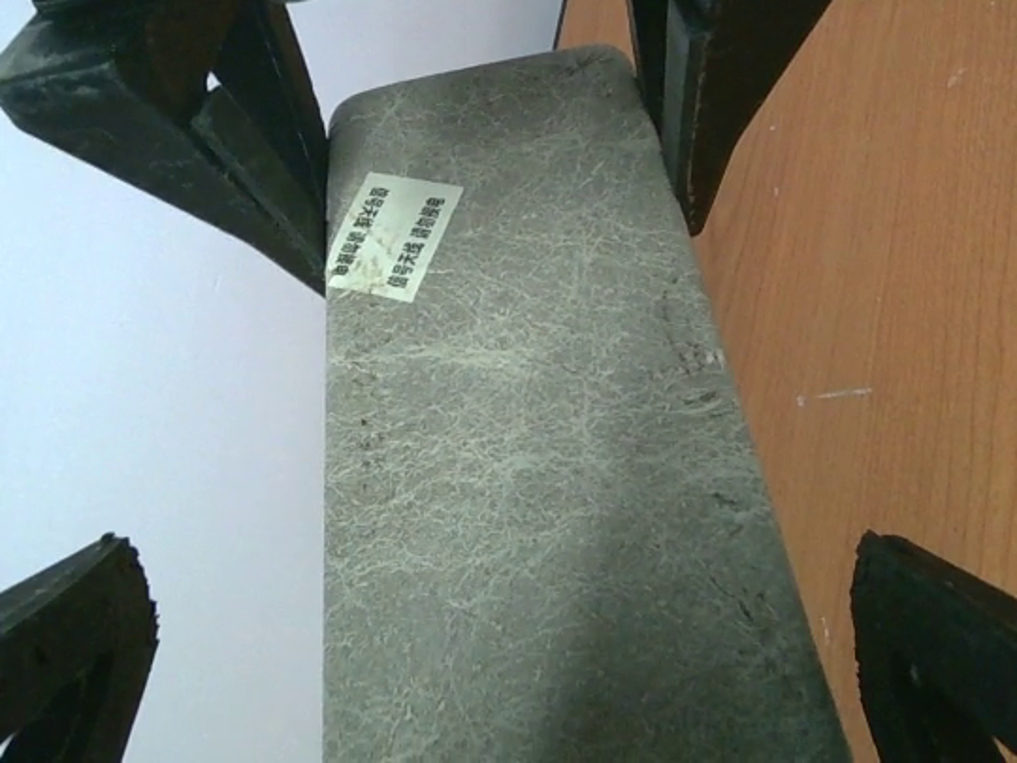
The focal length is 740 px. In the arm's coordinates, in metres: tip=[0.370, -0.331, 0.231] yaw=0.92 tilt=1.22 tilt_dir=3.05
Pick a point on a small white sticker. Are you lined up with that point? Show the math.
Small white sticker: pixel (400, 215)
Spot straight below the gripper: (515, 584)
Error right in the image ≈ -0.018 m
Error up in the image ≈ 0.064 m
Image right, in the arm's axes = (cos(yaw), sin(yaw)) = (cos(0.92), sin(0.92)) = (0.606, 0.796)
Image up, in the arm's axes = (-sin(yaw), cos(yaw)) = (-0.796, 0.606)
Move = error right * image right + error up * image up = -0.018 * (0.606, 0.796) + 0.064 * (-0.796, 0.606) = (-0.062, 0.024) m
Goal = tip + move = (0.370, -0.331) + (-0.062, 0.024) = (0.308, -0.307) m
Distance to move = sqrt((-0.062)^2 + 0.024^2) = 0.066 m
Lined up (within 0.02 m)? 0.066 >= 0.02, so no
